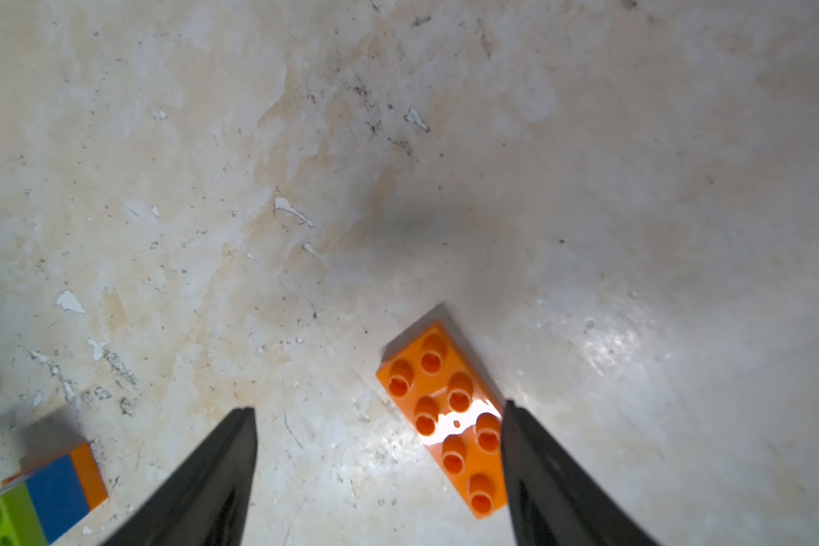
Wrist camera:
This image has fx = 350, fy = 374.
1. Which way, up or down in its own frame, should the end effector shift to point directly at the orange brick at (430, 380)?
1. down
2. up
1
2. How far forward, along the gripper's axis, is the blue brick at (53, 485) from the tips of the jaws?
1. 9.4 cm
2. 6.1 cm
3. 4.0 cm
3
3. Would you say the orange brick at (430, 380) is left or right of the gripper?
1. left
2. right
2
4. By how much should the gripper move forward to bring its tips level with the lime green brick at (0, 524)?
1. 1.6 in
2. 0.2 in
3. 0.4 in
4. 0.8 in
4
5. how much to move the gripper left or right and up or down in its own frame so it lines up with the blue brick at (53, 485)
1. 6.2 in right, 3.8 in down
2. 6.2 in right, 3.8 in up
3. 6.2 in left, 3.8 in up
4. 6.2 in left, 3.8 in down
4
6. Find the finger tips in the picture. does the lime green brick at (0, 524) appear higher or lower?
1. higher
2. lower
2
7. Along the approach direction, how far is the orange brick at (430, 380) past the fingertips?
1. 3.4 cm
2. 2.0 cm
1
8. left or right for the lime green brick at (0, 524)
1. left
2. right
1
